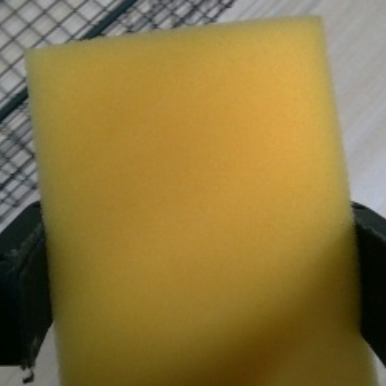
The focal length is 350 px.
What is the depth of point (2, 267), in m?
0.07
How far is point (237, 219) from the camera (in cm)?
7.3
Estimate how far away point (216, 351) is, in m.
0.07
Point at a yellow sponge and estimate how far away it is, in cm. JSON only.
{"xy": [192, 200], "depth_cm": 7.3}
